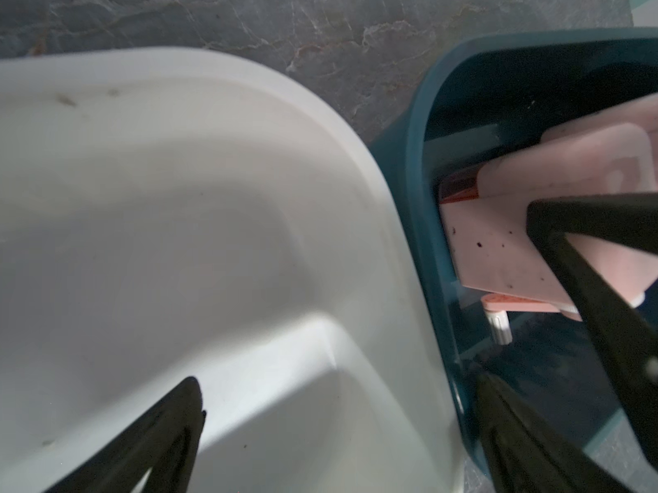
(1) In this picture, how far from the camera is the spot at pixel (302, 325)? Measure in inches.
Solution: 5.3 in.
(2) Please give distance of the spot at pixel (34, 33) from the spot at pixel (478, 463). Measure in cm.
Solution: 20.9 cm.
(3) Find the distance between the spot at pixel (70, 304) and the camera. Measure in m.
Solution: 0.101 m.
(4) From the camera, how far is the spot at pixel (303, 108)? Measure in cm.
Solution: 7.0 cm.
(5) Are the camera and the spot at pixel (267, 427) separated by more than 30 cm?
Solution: No.
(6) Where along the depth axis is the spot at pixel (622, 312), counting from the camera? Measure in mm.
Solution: 93 mm.
